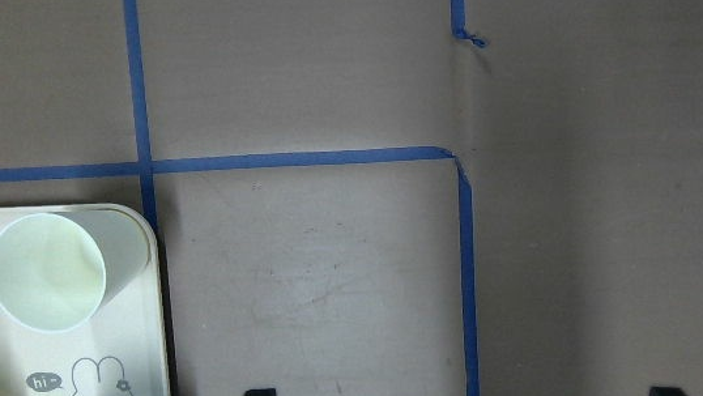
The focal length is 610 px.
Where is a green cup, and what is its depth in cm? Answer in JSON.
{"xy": [49, 271], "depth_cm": 43.7}
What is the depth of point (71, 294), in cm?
43.9
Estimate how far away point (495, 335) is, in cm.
46.8
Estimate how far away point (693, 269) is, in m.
0.459
